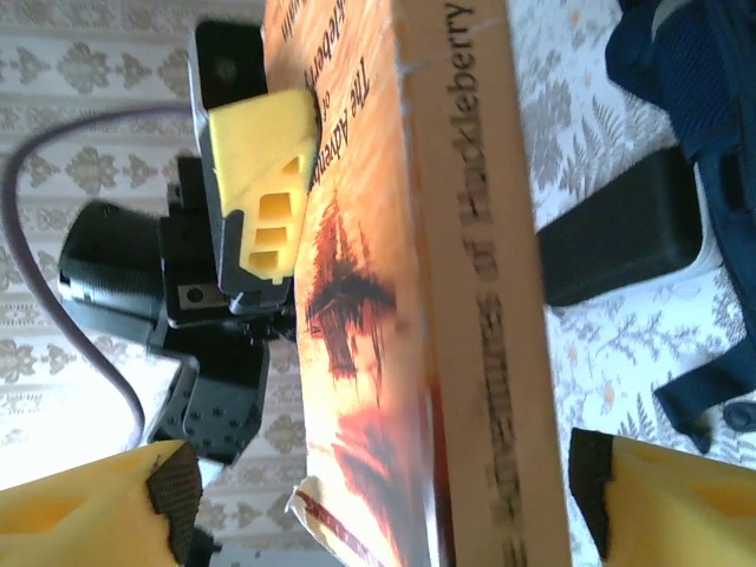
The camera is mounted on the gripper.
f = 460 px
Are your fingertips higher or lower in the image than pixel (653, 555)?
higher
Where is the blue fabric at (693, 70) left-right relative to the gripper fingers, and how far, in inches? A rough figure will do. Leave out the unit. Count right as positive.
6
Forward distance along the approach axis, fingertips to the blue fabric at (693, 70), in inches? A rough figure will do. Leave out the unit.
7
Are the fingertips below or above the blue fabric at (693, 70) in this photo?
below
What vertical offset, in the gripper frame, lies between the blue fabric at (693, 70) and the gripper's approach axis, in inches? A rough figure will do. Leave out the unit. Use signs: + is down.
-3
